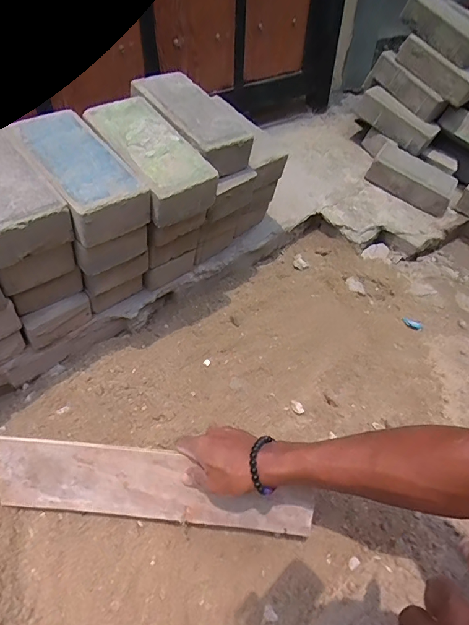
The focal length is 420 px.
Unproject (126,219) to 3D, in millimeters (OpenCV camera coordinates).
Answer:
(-145, -124, 561)

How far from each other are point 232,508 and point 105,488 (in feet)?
0.529

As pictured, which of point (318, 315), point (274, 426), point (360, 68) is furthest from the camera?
point (360, 68)

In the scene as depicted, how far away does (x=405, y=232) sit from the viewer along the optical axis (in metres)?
0.969

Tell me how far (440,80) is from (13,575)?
1.256 meters

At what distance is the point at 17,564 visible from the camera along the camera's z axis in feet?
1.694

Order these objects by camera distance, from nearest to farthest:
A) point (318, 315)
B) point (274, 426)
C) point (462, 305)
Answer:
point (274, 426) → point (318, 315) → point (462, 305)

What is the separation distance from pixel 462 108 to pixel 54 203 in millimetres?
1021

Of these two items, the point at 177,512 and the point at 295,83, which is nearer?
the point at 177,512

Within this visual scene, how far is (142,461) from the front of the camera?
20.16 inches

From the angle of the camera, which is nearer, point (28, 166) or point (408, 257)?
point (28, 166)

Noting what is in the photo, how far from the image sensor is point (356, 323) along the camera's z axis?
82.0cm

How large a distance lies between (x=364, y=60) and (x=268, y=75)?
16.31 inches

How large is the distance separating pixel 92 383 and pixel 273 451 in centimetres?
36.2

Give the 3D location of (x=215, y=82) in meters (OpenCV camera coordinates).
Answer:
(-0.041, -0.503, 0.917)

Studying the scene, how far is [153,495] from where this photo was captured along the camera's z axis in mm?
524

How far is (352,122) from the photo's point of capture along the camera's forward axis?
46.43 inches

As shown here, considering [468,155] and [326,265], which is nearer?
[326,265]

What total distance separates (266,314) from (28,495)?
0.488 metres

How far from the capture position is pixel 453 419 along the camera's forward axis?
0.709 m

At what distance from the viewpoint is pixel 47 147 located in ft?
1.810

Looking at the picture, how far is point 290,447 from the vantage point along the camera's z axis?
450 mm

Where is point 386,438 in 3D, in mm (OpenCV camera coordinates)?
(147, 122, 406)
